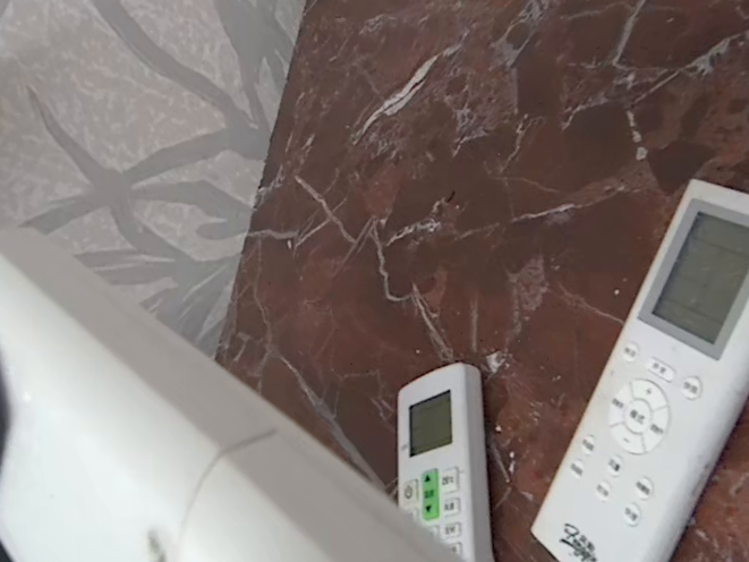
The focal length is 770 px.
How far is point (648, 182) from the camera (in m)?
0.347
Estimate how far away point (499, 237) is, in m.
0.424
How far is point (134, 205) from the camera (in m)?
0.778
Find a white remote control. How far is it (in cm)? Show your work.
Location: (734, 257)
Endpoints: (608, 365), (734, 424)
Size in the image = sqrt((734 - 608)^2 + (424 - 365)^2) = 139 px
Physical size: about 5.0 cm
Distance from the camera = focal length * physical size / size in the image = 770 * 5.0 / 139 = 27.7 cm
